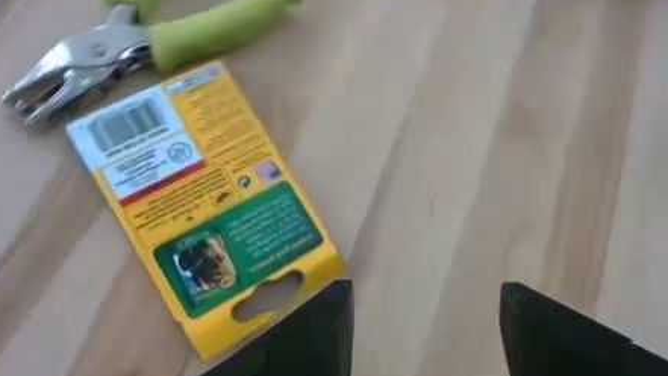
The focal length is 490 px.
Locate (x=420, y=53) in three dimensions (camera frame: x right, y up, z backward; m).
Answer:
(0.046, 0.071, -0.261)

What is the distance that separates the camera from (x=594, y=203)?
0.816 feet

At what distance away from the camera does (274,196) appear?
8.44 inches

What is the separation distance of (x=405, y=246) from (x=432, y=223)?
0.72 inches

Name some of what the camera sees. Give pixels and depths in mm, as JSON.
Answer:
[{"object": "yellow pack", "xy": [205, 197], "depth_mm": 209}]

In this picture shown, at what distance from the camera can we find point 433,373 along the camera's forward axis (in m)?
0.212

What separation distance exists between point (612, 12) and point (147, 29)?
26.3cm

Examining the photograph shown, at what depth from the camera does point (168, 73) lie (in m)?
0.234

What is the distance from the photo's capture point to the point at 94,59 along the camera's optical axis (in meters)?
0.221

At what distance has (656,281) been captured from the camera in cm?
24.1

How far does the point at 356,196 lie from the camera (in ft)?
0.760

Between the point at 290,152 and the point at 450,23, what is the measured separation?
0.387ft

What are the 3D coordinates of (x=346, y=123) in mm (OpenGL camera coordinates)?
(7, 31, -242)

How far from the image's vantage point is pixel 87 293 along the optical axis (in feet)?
0.671

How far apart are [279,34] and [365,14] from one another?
4.8 centimetres

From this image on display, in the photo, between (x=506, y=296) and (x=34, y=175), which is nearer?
(x=506, y=296)

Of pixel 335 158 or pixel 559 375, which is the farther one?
pixel 335 158

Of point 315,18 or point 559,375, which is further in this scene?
point 315,18
